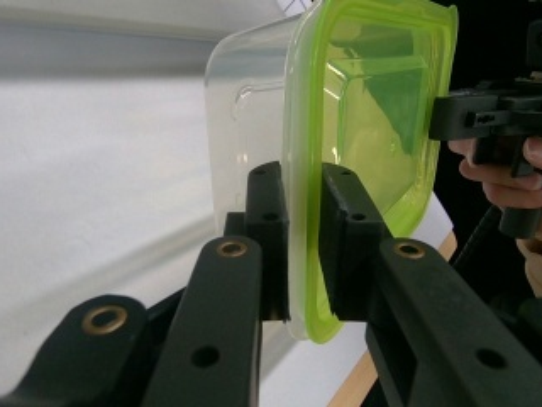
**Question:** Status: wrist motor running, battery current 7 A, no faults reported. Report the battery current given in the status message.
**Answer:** The battery current is 7 A.

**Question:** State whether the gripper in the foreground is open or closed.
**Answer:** The gripper is mostly closed, with its jaws around the container's rim.

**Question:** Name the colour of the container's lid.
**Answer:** Lime green

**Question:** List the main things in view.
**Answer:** Plastic container with lid, black grippers, a person's hand, white surface

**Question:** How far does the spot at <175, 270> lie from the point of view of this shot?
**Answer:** around 21.9cm

